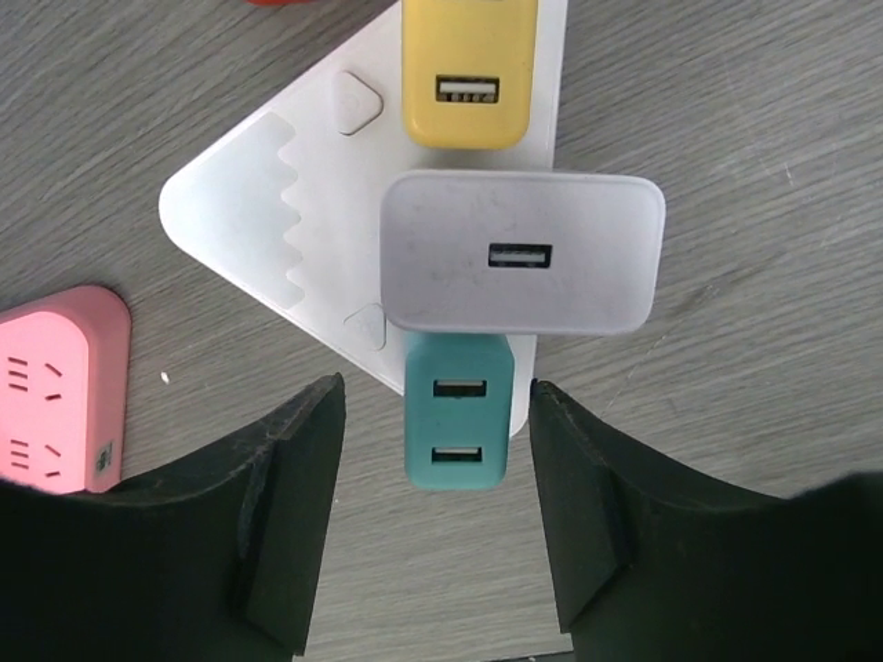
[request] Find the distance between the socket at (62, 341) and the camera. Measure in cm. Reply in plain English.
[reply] In this image, the depth of the socket at (62, 341) is roughly 21 cm.
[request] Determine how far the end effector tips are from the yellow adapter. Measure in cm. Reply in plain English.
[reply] Distance from the claw tips to the yellow adapter is estimated at 9 cm.
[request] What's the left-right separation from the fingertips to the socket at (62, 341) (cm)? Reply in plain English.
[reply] Measured sideways from the fingers, the position of the socket at (62, 341) is 15 cm to the left.
